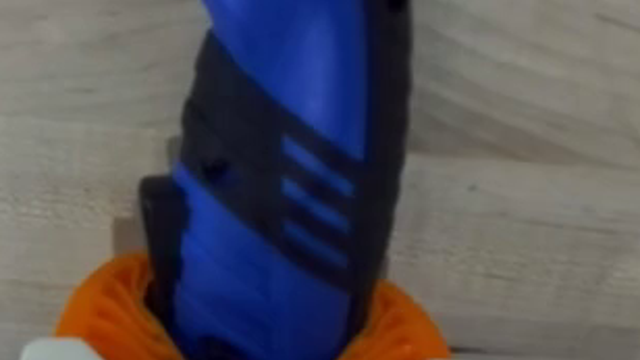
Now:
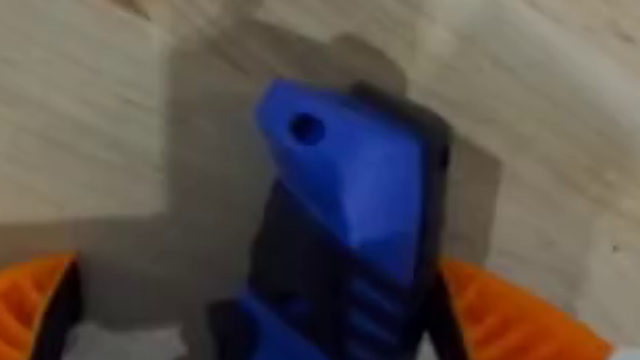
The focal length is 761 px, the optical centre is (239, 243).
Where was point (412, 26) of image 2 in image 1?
out of view
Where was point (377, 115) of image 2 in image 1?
moved
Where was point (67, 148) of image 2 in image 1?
out of view
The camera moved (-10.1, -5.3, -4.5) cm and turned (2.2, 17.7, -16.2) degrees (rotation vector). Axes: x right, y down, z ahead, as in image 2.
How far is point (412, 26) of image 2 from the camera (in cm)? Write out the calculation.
In image 1: out of view, so can't triangulate
Depth ~ 18.0 cm
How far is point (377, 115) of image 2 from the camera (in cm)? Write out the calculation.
In image 1: it moved, so can't triangulate
Depth ~ 18.3 cm
